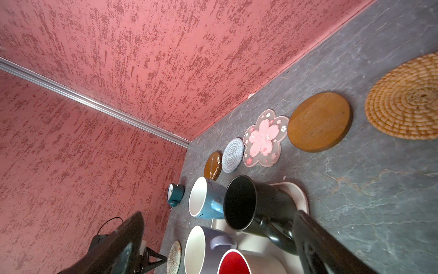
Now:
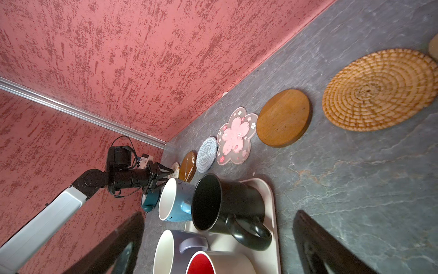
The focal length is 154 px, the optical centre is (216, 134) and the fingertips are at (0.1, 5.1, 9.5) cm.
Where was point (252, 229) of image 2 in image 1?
[285, 233]
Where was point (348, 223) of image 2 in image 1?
[397, 236]
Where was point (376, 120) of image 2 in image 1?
[434, 128]
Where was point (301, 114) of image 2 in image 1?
[339, 119]
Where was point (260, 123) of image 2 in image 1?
[291, 127]
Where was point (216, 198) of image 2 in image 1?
[247, 199]
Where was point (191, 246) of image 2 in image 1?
[222, 243]
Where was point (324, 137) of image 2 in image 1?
[368, 144]
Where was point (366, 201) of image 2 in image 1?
[420, 215]
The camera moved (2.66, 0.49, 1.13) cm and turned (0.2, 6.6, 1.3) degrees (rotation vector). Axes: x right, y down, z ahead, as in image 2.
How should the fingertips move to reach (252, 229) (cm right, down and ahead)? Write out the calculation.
Same point in image 1: (285, 233)
Lens distortion: small
With the camera's turn undone = (285, 233) rotated by (-0.2, -6.6, -1.3) degrees = (267, 228)
Parallax in x = 267 - 252 = 15 px
Pixels from centre = 267 - 216 = 51 px
Depth = (focal length * move right - pixels from centre * move ahead) / parallax = (154 * 2.66 - 51 * 1.13) / 15 = (409.64 - 57.63) / 15 = 352.01 / 15 = 23.5 cm
Right of the camera ~ 5.6 cm
Down from the camera ~ 13.6 cm
Offset = (right, down, depth) - fingertips = (5.6, 13.6, 23.5) - (0.1, 5.1, 9.5) = (5.5, 8.5, 14.0) cm
Between the fingers? no
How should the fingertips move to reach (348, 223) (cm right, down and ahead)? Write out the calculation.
Same point in image 1: (397, 236)
Lens distortion: small
With the camera's turn undone = (397, 236) rotated by (-0.2, -6.6, -1.3) degrees = (362, 222)
Parallax in x = 362 - 348 = 14 px
Pixels from centre = 362 - 216 = 146 px
Depth = (focal length * move right - pixels from centre * move ahead) / parallax = (154 * 2.66 - 146 * 1.13) / 14 = (409.64 - 164.98) / 14 = 244.66 / 14 = 17.5 cm
Right of the camera ~ 15.0 cm
Down from the camera ~ 9.5 cm
Offset = (right, down, depth) - fingertips = (15.0, 9.5, 17.5) - (0.1, 5.1, 9.5) = (14.9, 4.4, 8.0) cm
Between the fingers? no
